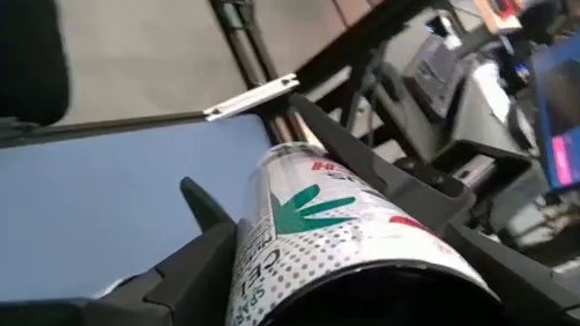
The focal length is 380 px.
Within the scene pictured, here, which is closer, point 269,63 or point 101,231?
point 101,231

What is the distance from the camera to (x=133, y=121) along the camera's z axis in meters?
0.498

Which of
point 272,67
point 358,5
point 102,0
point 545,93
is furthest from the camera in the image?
point 358,5

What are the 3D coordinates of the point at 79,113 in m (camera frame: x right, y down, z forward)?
(-0.707, -0.164, 1.300)

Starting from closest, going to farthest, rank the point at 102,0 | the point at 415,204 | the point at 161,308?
the point at 161,308, the point at 415,204, the point at 102,0

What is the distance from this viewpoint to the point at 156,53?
1623mm

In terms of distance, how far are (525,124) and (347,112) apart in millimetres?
1007

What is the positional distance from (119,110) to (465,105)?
1166 millimetres

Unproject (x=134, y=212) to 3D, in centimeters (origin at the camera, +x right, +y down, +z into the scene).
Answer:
(-18.3, 5.8, 45.1)

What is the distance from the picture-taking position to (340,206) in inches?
3.45

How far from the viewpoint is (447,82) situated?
110.1 cm

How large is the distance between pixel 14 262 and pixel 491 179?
0.409 meters

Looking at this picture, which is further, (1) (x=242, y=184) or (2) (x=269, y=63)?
(2) (x=269, y=63)

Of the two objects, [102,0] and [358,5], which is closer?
[102,0]

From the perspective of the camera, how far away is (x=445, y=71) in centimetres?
112.8

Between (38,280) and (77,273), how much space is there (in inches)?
1.32

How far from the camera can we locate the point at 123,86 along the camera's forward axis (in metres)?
1.455

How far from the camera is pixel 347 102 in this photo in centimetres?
54.1

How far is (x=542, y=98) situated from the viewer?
101.2 cm

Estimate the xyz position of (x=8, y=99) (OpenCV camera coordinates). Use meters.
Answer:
(-0.389, -0.087, 0.539)

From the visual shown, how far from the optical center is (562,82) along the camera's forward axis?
99.4 centimetres

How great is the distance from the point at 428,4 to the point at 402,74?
1.664ft

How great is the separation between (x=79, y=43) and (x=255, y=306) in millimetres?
1606
